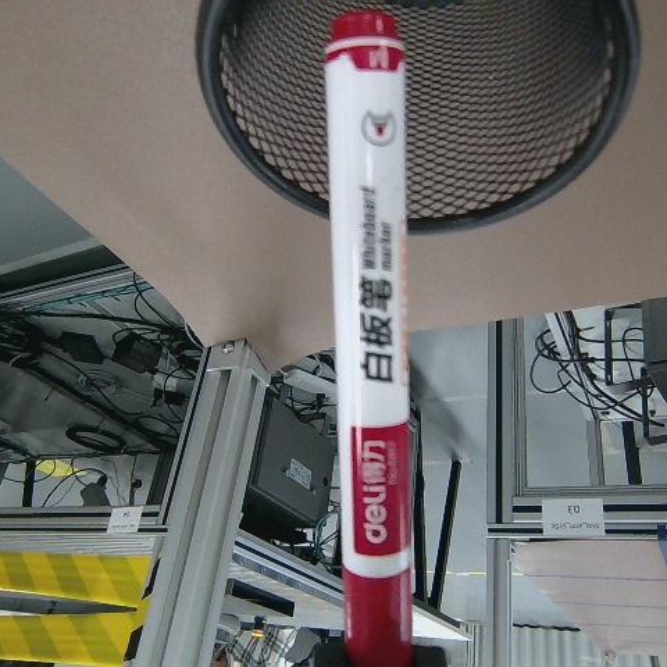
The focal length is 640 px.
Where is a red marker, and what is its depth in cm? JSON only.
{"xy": [364, 52], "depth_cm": 10.7}
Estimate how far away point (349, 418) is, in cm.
12.0
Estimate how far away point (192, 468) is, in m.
0.413
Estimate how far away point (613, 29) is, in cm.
12.8
